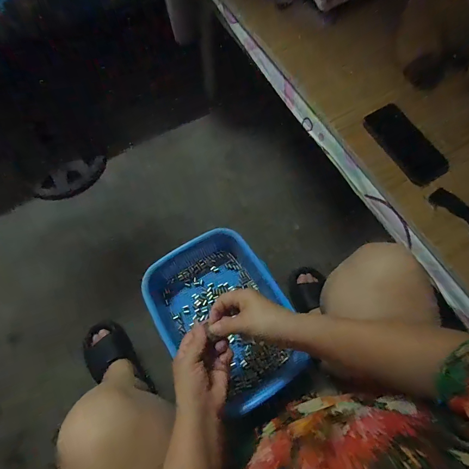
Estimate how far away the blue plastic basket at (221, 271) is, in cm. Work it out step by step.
Opposite edges: (176, 248), (274, 396)
True span: about 32.2 cm
Span in the image = sqrt((274 - 176)^2 + (396 - 248)^2) = 178 px
Focal length: about 300 px
Depth = focal length * true span / span in the image = 300 * 32.2 / 178 = 54.3 cm
